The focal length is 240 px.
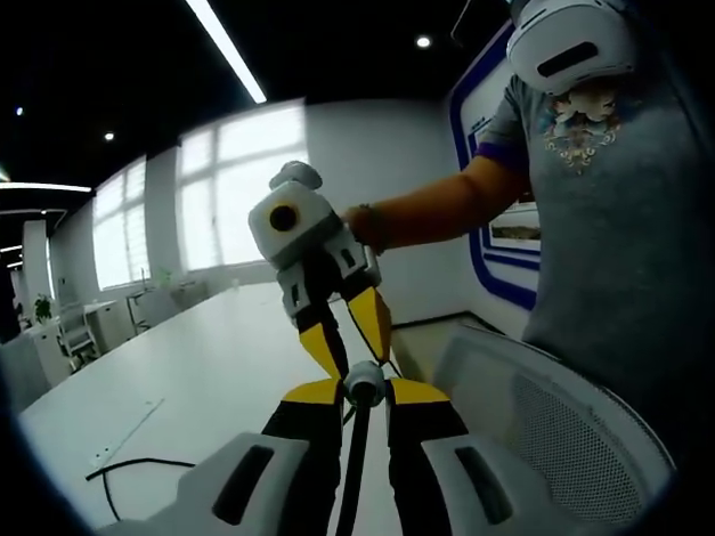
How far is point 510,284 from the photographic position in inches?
67.25

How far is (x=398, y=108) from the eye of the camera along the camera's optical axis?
2191 mm

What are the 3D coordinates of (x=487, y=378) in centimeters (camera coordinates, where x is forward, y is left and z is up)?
(26.4, -17.2, -14.6)

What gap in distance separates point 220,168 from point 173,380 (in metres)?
2.567

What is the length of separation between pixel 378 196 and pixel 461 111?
1290 millimetres

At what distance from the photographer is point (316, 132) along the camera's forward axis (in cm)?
224.2

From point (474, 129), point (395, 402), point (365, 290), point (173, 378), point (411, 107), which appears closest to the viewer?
point (395, 402)

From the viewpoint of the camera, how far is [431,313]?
8.309ft

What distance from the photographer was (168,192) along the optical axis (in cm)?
224.5

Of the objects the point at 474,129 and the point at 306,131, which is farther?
the point at 306,131

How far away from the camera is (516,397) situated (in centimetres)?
21.1

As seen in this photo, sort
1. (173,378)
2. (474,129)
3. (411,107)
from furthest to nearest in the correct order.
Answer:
(411,107), (474,129), (173,378)

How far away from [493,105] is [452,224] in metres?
1.950

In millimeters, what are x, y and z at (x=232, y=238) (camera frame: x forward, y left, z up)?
(2392, 1376, 322)

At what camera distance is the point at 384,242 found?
0.322m

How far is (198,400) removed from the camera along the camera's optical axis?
39.7cm

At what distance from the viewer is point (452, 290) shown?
8.184 feet

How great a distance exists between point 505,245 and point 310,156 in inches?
79.77

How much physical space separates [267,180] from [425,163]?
1666 mm

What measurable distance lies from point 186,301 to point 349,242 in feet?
8.150

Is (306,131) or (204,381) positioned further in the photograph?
(306,131)

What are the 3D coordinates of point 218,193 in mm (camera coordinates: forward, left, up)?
(2328, 1579, 849)

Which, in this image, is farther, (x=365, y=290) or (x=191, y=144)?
(x=191, y=144)
